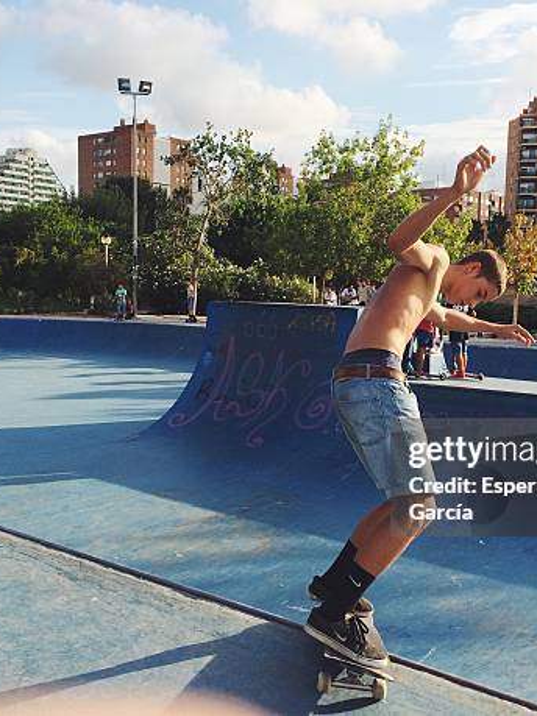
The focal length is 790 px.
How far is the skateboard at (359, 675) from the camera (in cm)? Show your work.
Opposite edges: (318, 670), (387, 693)
Physical span: about 27.0 cm
Span in the image = sqrt((387 - 318)^2 + (693 - 670)^2) = 73 px
Depth = focal length * physical span / span in the image = 790 * 27.0 / 73 = 292.2 cm
